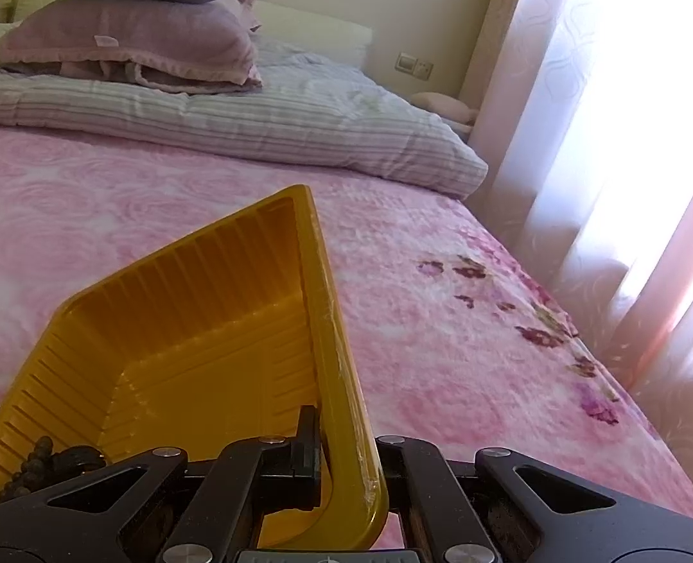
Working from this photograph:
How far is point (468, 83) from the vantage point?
2029 mm

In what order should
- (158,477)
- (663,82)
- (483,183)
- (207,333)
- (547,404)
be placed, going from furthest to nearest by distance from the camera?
1. (483,183)
2. (663,82)
3. (547,404)
4. (207,333)
5. (158,477)

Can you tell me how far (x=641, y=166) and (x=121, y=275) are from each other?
1252 millimetres

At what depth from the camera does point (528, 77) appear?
1578mm

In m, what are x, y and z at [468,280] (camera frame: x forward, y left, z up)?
(0.609, -0.158, 0.002)

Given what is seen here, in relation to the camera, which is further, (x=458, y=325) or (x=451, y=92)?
(x=451, y=92)

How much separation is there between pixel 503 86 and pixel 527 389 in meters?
1.58

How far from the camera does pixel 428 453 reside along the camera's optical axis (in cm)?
9.2

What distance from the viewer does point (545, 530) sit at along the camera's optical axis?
0.199 ft

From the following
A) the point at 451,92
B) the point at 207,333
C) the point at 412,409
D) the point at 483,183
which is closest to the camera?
the point at 207,333

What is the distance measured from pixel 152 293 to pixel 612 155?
4.268 feet

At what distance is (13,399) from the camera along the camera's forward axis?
21.5cm

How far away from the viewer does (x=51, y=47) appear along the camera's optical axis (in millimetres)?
640

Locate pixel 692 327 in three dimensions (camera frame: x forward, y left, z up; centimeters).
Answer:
(83.1, -74.2, -8.9)

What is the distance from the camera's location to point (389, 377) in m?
0.40

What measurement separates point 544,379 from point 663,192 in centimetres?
87.1

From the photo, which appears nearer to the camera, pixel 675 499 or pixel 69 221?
pixel 675 499

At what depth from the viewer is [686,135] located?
925mm

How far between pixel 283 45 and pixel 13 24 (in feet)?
2.72

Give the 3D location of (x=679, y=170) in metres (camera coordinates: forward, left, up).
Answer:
(0.953, -0.820, 0.281)

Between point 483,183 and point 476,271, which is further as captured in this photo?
point 483,183

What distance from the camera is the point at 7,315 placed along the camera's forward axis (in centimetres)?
32.9

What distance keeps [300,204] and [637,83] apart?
1308mm
